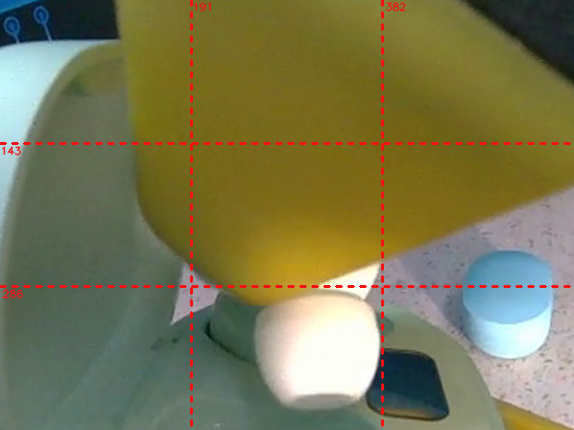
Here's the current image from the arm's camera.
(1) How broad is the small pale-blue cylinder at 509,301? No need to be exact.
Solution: 4 cm
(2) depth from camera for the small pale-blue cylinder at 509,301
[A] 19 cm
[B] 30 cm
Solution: B
